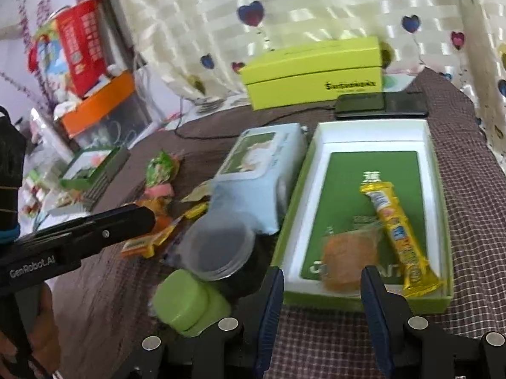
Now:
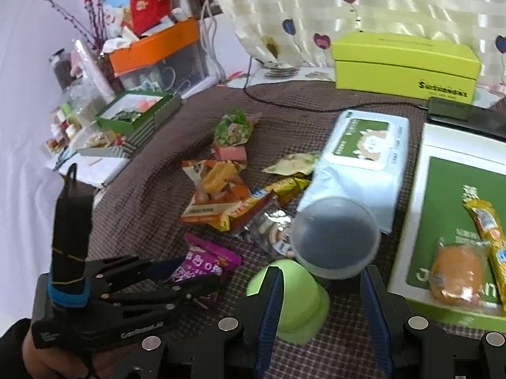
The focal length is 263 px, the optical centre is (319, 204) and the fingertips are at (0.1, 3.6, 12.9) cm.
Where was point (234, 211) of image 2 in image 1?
[156, 239]
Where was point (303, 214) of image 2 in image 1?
[190, 231]
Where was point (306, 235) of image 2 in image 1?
[193, 247]
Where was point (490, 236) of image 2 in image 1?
[382, 216]
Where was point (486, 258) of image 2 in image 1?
[379, 239]
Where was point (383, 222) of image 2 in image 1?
[270, 224]
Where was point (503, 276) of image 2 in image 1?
[399, 254]
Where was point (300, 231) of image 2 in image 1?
[189, 245]
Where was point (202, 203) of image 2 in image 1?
[137, 238]
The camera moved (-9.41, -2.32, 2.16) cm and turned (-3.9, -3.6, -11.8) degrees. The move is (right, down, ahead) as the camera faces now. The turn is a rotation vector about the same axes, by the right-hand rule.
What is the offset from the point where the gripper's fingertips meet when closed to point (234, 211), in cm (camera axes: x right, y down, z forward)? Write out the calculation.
In image 1: (156, 239)
Lens distortion: too large to triangulate
Depth ≈ 26.5 cm
Right of the camera ≈ -8.9 cm
Down from the camera ≈ 0.7 cm
From the fingertips = (right, down, depth) - fingertips = (-8.9, 0.7, 26.5) - (0.1, 3.6, 12.9) = (-9.0, -2.9, 13.6) cm
Is that point where the fingertips would close? no
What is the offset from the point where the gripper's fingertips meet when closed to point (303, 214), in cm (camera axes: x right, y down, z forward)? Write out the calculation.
In image 1: (190, 231)
Lens distortion: too large to triangulate
Depth ≈ 21.7 cm
Right of the camera = (x - centre x) * depth / focal length = (303 - 319) * 21.7 / 263 = -1.3 cm
Down from the camera = (y - centre y) * depth / focal length = (214 - 204) * 21.7 / 263 = 0.8 cm
From the fingertips = (right, down, depth) - fingertips = (-1.3, 0.8, 21.7) - (0.1, 3.6, 12.9) = (-1.4, -2.8, 8.8) cm
Is that point where the fingertips would close? no
